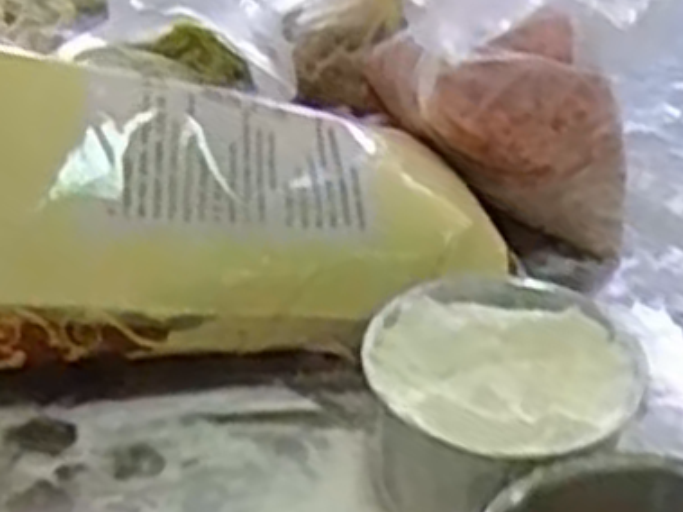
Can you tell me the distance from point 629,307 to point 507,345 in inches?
8.45

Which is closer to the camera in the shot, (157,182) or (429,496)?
(429,496)

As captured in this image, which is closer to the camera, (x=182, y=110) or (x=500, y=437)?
(x=500, y=437)

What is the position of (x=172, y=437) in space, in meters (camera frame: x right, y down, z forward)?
(-0.101, 0.108, 0.825)

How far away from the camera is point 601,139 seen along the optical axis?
0.97 metres

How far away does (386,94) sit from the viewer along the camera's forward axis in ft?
3.47

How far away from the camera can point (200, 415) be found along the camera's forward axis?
0.84 m

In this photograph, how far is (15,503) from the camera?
783 millimetres

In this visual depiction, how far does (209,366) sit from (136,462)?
89 mm

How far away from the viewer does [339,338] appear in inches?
34.28

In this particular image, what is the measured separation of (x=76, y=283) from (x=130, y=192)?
66 millimetres

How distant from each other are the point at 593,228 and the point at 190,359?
1.009ft

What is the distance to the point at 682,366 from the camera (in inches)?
34.91

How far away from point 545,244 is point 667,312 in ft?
0.35

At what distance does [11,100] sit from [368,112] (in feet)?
1.13

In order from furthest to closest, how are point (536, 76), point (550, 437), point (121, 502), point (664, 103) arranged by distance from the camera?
point (664, 103) → point (536, 76) → point (121, 502) → point (550, 437)

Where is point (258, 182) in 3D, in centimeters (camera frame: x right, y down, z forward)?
(-5.0, -4.4, 84.2)

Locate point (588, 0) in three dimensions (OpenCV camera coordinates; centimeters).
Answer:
(16.6, -17.2, 91.9)

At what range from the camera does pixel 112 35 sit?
1112 mm

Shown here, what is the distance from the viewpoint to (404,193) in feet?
2.88

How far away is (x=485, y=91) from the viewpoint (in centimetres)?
92.5

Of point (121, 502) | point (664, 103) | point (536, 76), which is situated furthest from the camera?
point (664, 103)

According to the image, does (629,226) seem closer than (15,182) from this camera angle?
No
